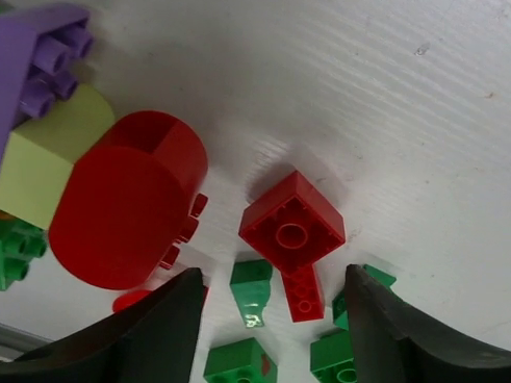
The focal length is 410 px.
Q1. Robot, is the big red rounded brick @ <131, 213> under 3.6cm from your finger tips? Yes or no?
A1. No

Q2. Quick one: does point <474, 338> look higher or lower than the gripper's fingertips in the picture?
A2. Lower.

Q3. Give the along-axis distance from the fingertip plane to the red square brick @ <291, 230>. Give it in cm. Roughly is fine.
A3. 3cm.

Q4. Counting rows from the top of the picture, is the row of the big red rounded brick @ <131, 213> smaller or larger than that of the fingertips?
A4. Smaller.

